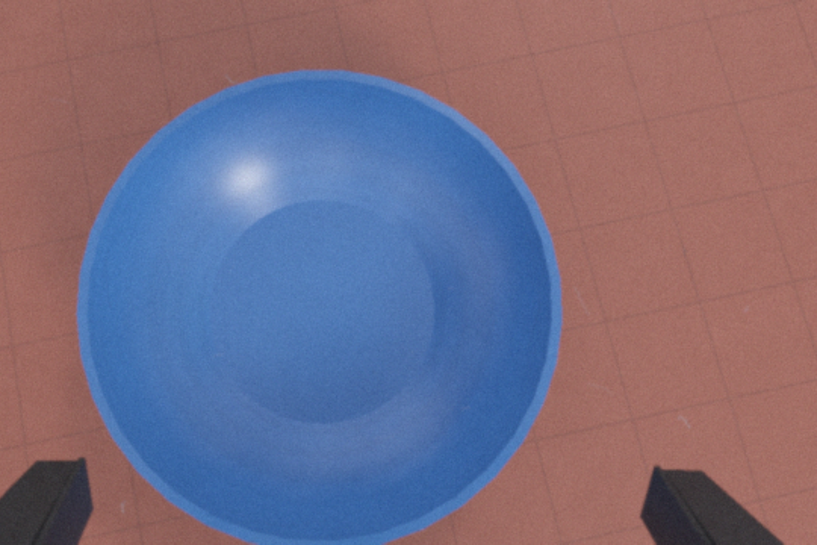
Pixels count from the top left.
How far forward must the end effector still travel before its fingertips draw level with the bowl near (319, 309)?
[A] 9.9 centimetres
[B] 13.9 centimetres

A

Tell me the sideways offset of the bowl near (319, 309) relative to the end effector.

left: 1.1 centimetres

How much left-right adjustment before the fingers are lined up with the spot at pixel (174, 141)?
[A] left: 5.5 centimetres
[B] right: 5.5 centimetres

A

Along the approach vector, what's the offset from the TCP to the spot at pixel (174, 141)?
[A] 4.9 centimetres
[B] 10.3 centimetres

B

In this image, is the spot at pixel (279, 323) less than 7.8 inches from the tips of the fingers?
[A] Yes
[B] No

A

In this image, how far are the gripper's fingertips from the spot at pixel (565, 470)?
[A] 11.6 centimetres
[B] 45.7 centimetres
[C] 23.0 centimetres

A

